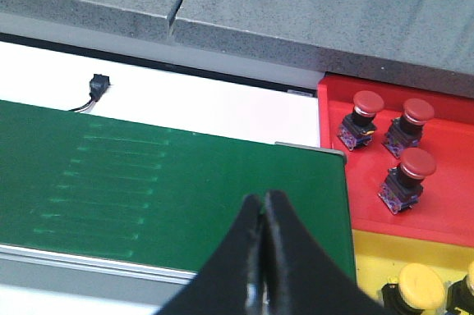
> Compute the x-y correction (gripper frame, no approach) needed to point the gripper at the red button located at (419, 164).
right 16.2 cm / down 12.8 cm
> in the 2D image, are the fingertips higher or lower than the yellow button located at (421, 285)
higher
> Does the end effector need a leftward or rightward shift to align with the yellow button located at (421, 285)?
right
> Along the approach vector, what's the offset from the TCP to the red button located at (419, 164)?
28.5 cm
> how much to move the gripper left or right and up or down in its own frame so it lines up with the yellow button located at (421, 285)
right 12.6 cm / down 17.5 cm
